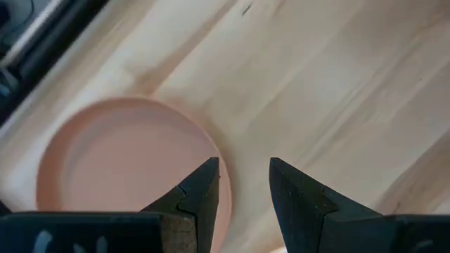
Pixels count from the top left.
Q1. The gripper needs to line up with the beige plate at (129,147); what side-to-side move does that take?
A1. 10.8 cm to the left.

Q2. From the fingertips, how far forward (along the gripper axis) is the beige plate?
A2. Around 11.0 cm.

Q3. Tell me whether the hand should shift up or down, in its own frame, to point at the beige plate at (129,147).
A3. Down.

